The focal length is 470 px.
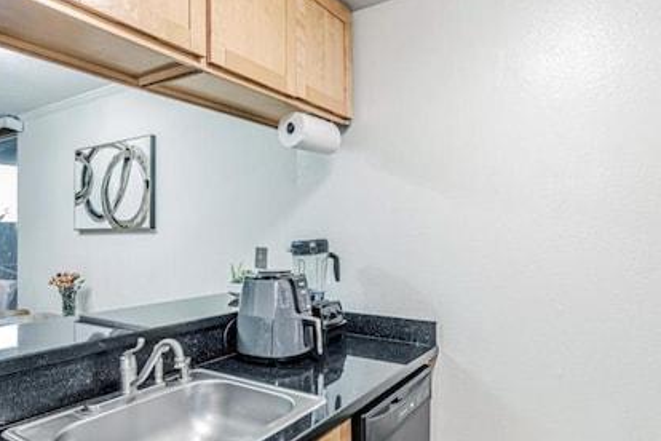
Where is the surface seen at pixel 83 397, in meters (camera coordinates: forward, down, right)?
(1.26, 0.50, -0.70)

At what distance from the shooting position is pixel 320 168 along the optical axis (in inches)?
86.5

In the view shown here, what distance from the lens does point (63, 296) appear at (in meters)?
3.18

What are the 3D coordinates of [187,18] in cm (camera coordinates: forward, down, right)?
(130, -55, -39)

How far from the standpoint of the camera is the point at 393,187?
200cm

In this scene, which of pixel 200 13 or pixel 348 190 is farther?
pixel 348 190

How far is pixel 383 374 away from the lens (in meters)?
1.53

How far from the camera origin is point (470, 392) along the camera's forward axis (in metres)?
1.81

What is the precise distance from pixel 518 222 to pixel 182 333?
126 cm

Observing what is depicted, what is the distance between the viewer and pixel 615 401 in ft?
5.14

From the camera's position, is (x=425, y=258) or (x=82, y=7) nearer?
(x=82, y=7)

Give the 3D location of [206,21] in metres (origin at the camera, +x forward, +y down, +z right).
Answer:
(1.36, -0.56, -0.36)

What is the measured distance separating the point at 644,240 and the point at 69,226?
350 cm

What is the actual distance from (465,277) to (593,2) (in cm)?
101

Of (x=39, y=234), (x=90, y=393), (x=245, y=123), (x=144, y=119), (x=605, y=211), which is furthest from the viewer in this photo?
(x=39, y=234)

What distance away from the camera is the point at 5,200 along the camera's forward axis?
4214 millimetres

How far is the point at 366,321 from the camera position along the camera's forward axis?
2.04 metres

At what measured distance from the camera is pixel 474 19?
1.87 metres

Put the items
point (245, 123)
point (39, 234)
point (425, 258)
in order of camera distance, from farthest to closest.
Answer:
1. point (39, 234)
2. point (245, 123)
3. point (425, 258)

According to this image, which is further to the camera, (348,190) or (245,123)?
(245,123)

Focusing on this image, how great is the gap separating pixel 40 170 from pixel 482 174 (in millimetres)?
3481

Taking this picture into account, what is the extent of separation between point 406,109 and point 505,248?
686 mm

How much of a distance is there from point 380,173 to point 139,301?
74.1 inches
